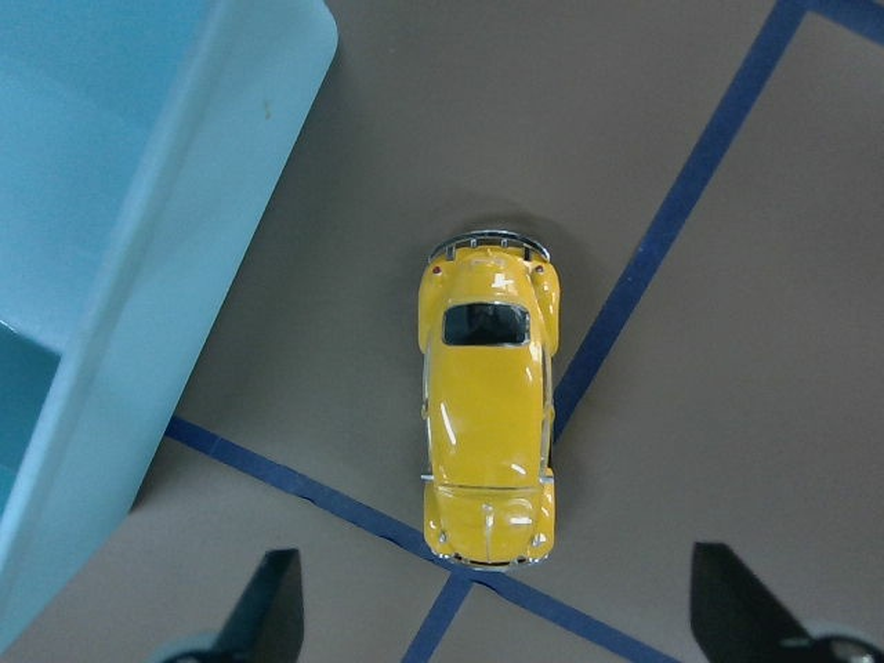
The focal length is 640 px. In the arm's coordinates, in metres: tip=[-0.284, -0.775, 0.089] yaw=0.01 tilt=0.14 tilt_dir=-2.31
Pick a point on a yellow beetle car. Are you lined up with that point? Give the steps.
Yellow beetle car: at (489, 283)
Going straight down, the gripper lands at: (497, 488)
Error right in the image ≈ -0.002 m
Error up in the image ≈ 0.064 m
Image right, in the arm's axes = (cos(yaw), sin(yaw)) = (cos(0.01), sin(0.01)) = (1.000, 0.010)
Image up, in the arm's axes = (-sin(yaw), cos(yaw)) = (-0.010, 1.000)
Move = error right · image right + error up · image up = -0.002 · (1.000, 0.010) + 0.064 · (-0.010, 1.000) = (-0.003, 0.064) m
Target = tip + move = (-0.284, -0.775) + (-0.003, 0.064) = (-0.287, -0.711) m
Distance to move = √((-0.003)² + 0.064²) = 0.064 m
Lined up (within 0.02 m)? 0.064 ≥ 0.02, so no
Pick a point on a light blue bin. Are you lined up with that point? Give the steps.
Light blue bin: at (140, 263)
Going straight down, the gripper lands at: (497, 488)
Error right in the image ≈ -0.079 m
Error up in the image ≈ 0.078 m
Image right, in the arm's axes = (cos(yaw), sin(yaw)) = (cos(0.01), sin(0.01)) = (1.000, 0.010)
Image up, in the arm's axes = (-sin(yaw), cos(yaw)) = (-0.010, 1.000)
Move = error right · image right + error up · image up = -0.079 · (1.000, 0.010) + 0.078 · (-0.010, 1.000) = (-0.080, 0.077) m
Target = tip + move = (-0.284, -0.775) + (-0.080, 0.077) = (-0.364, -0.698) m
Distance to move = √((-0.080)² + 0.077²) = 0.111 m
Lined up (within 0.02 m)? 0.111 ≥ 0.02, so no
